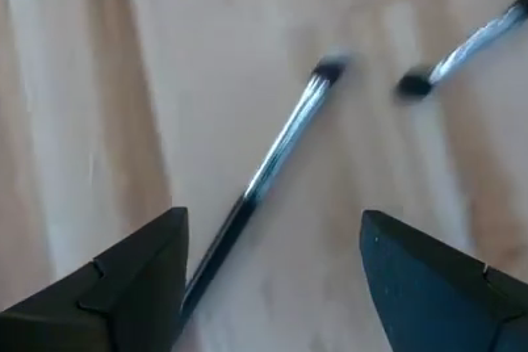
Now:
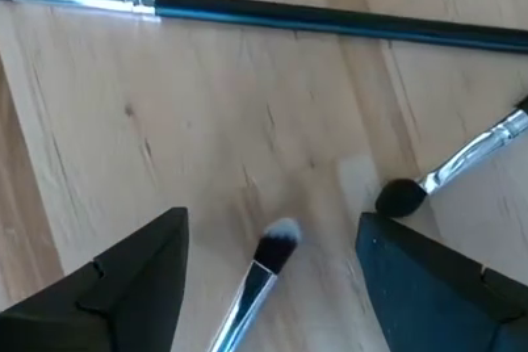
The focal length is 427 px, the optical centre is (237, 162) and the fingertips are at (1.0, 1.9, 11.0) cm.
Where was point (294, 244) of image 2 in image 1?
[343, 67]
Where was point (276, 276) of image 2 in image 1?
[328, 83]
